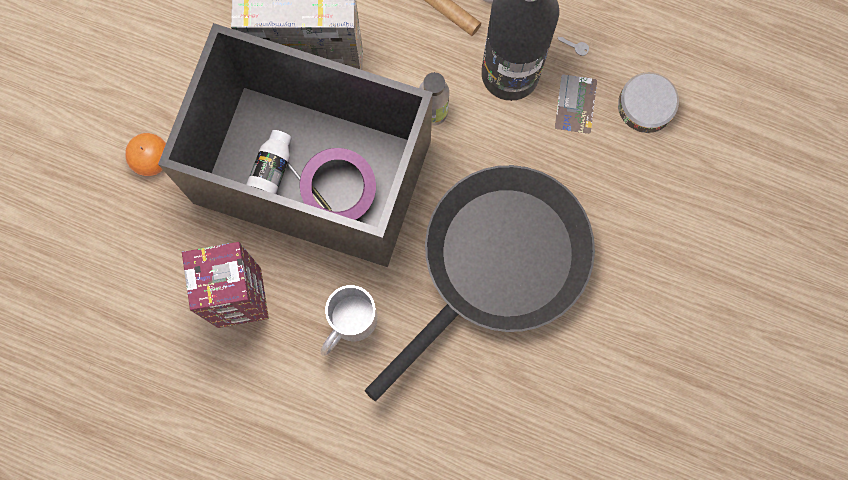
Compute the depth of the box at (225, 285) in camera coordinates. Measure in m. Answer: 1.37
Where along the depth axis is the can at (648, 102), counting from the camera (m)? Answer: 1.59
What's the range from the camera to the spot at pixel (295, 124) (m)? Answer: 1.61
